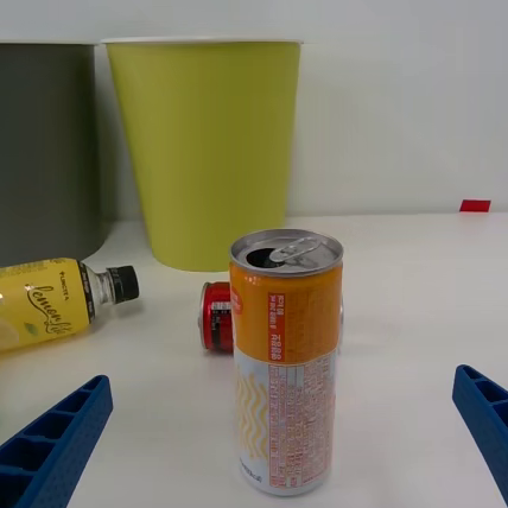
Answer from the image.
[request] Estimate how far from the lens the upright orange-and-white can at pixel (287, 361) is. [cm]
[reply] Around 20.7cm.
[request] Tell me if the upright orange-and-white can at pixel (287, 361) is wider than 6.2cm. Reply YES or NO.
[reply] NO.
